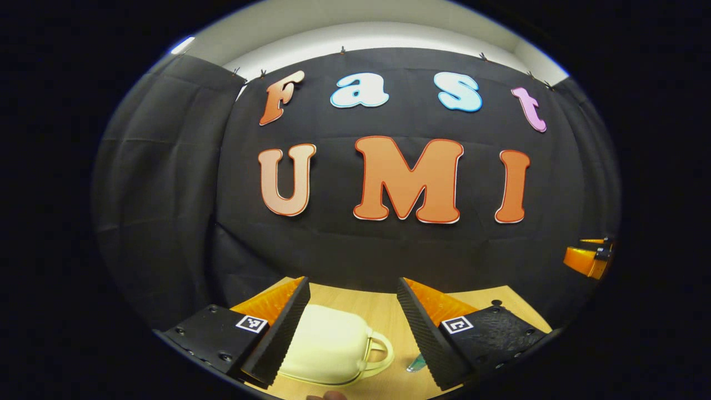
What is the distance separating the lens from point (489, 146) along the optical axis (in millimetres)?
387

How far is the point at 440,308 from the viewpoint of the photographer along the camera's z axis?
85 millimetres

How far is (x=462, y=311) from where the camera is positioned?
75mm

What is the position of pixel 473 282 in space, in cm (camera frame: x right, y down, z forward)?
(38.9, 29.2, 42.9)

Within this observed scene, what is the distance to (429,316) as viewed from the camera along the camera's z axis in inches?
3.06

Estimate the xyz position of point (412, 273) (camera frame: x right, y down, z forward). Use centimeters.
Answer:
(18.2, 24.7, 49.1)

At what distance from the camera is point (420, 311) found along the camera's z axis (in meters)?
0.086

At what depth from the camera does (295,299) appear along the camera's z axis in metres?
0.102

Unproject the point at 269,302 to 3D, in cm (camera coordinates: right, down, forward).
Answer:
(-5.7, 7.5, 9.2)

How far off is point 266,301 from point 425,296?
0.111m

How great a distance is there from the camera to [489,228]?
1.318 ft

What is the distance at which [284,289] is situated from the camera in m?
0.114

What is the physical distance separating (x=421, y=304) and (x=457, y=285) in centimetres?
52.1

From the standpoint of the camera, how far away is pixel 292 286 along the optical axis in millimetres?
121
